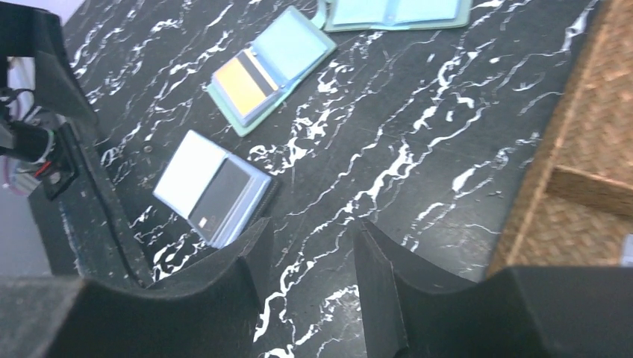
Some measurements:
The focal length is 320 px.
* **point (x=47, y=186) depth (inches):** 20.8
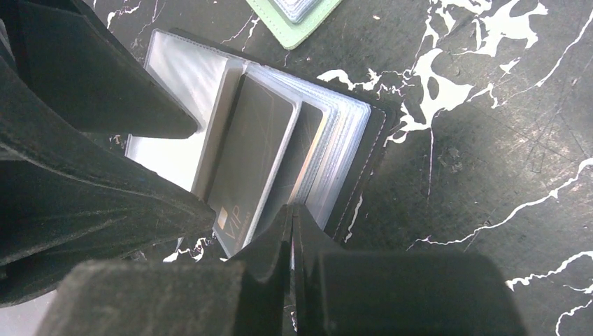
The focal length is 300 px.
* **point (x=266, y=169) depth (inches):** 5.7
